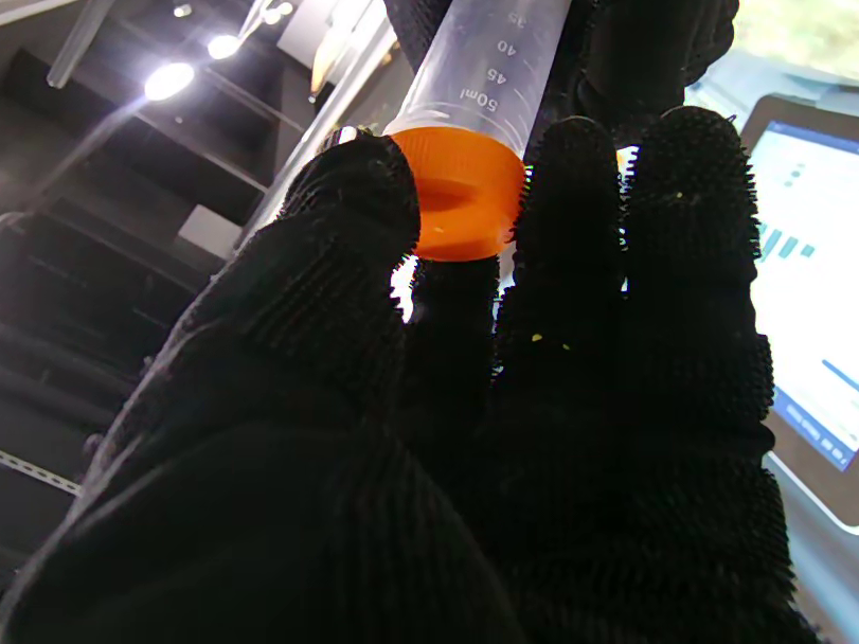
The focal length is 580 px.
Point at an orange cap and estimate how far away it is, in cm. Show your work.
Position in the image: (465, 165)
Endpoints: (453, 128), (480, 259)
Size in the image = sqrt((480 - 453)^2 + (259 - 128)^2) = 134 px
Physical size ≈ 3.0 cm
Depth = focal length * physical size / size in the image = 580 * 3.0 / 134 = 13.0 cm
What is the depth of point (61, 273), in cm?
340.0
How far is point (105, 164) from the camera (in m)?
4.360
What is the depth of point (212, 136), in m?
4.510
